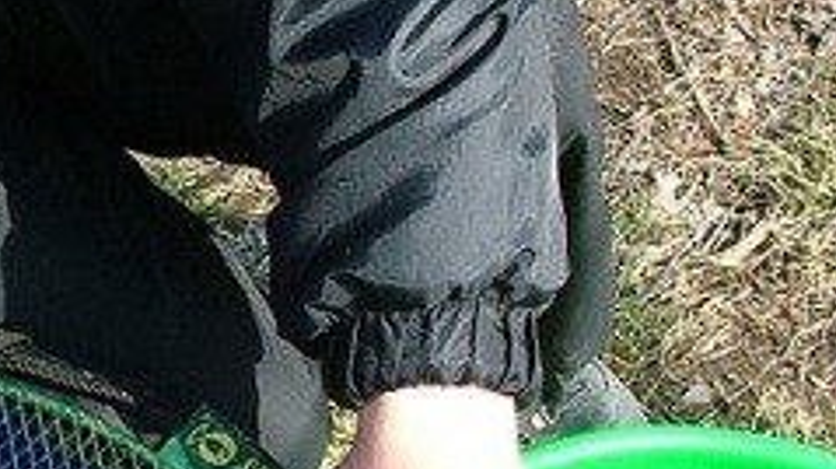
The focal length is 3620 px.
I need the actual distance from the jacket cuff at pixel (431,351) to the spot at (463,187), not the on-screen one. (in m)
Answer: About 0.06 m.
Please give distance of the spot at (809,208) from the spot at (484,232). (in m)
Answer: About 0.45 m.
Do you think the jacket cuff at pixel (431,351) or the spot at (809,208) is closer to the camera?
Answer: The jacket cuff at pixel (431,351).
